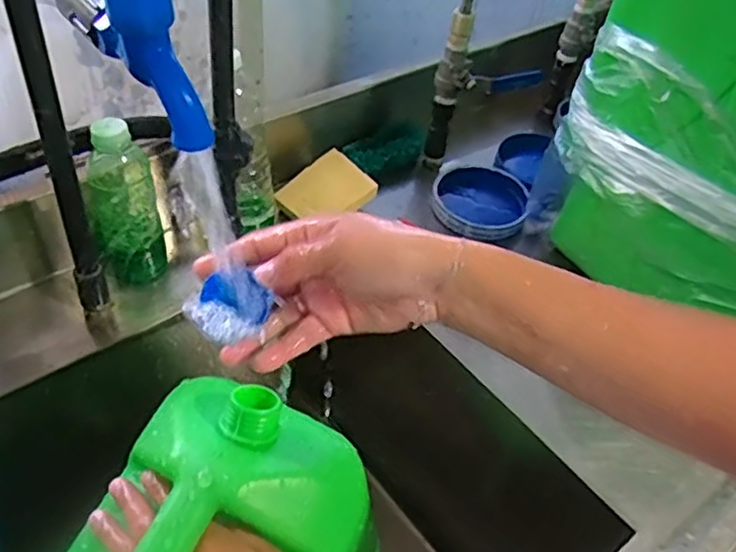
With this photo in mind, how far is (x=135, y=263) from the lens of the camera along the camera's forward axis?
0.664 metres

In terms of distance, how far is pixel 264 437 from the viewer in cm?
41.6

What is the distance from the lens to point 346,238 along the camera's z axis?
374 millimetres

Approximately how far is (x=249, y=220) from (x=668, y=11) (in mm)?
450

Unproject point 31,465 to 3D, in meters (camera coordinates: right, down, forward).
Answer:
(-0.305, 0.172, 0.599)

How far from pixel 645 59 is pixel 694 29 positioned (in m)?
0.045

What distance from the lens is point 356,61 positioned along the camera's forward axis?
0.898m

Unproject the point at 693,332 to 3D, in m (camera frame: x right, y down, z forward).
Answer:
(0.172, 0.030, 0.348)

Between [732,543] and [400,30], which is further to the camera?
[400,30]

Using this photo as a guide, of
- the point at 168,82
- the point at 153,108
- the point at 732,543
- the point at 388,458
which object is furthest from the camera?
the point at 388,458

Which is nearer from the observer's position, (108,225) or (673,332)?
(673,332)

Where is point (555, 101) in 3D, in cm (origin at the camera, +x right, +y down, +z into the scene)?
(27.5, -25.5, 96.7)

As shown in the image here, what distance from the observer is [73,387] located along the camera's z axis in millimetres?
632

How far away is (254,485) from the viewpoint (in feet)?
1.279

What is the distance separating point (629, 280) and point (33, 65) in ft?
1.887

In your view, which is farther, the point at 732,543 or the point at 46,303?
the point at 46,303

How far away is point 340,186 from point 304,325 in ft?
1.313

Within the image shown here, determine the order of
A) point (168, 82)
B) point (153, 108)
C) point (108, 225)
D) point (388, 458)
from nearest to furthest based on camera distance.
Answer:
point (168, 82) < point (108, 225) < point (153, 108) < point (388, 458)

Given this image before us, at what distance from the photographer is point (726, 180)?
540 mm

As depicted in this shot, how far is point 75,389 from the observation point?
0.632 metres

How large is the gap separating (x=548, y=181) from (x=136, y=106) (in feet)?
1.607

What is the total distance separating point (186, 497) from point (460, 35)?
0.584 metres

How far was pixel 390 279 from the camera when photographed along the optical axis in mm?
374
